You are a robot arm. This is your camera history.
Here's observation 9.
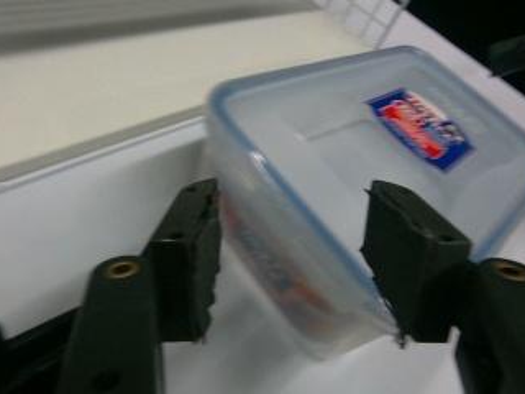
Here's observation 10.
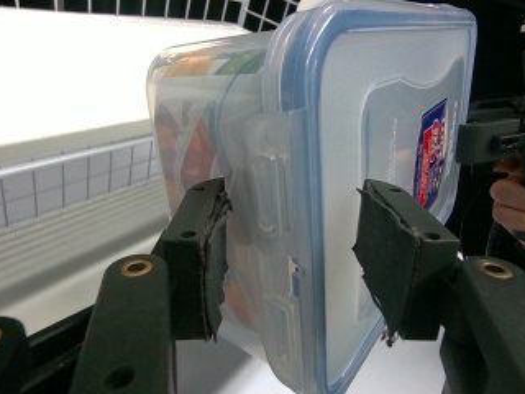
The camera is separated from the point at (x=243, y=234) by 12.2cm.
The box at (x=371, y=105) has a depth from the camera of 13.3cm.
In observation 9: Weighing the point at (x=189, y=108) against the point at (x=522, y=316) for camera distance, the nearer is the point at (x=522, y=316).
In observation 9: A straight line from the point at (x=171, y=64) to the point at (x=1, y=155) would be 12.0cm long.
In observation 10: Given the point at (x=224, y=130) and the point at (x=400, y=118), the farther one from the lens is the point at (x=400, y=118).
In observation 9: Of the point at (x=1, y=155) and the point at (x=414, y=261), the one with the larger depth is the point at (x=1, y=155).
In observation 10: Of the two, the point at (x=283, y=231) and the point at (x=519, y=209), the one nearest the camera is the point at (x=283, y=231).
